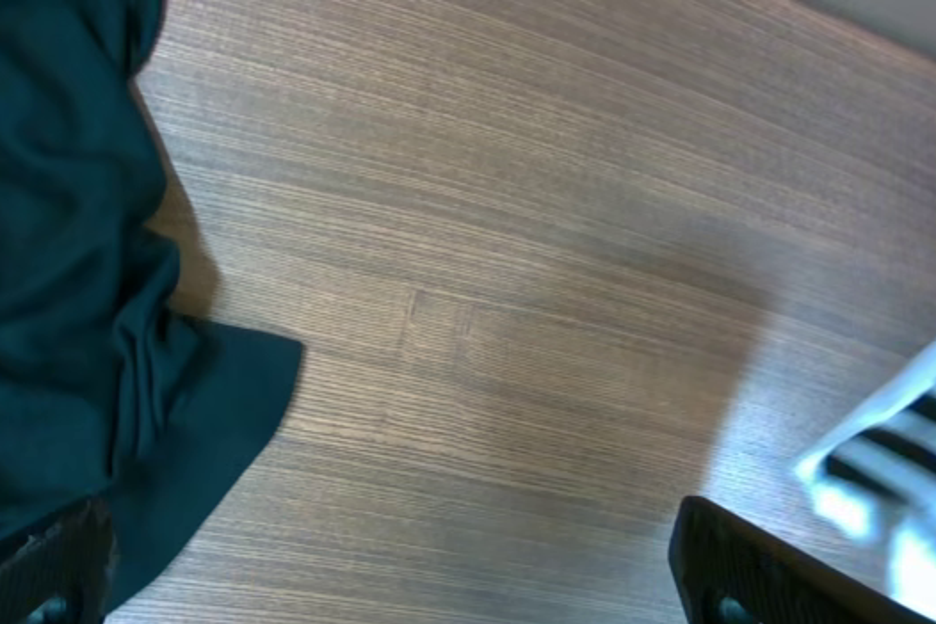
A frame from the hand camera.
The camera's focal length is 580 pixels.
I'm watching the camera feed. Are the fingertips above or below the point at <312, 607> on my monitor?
Above

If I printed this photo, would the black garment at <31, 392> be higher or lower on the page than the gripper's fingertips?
Higher

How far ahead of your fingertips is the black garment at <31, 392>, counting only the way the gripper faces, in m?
Roughly 0.140 m

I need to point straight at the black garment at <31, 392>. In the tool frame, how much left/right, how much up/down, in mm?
159 mm left, 66 mm down

